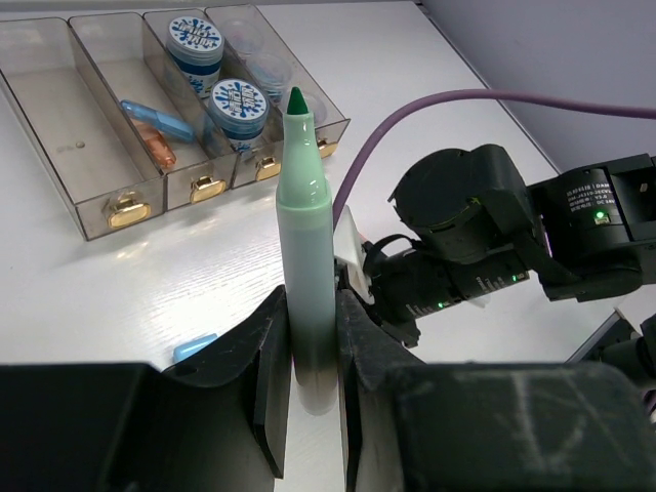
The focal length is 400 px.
Input: Give me the range from the camera to the teal marker at (303,199). Use mm.
Output: approx. 96 mm
Input: In this image, is the teal marker at (303,199) narrower than 30 mm? Return a boolean.
Output: true
Input: Estimate the real-world distance between the teal marker at (303,199) and the blue marker at (167,123). Use mm.
Output: approx. 402 mm
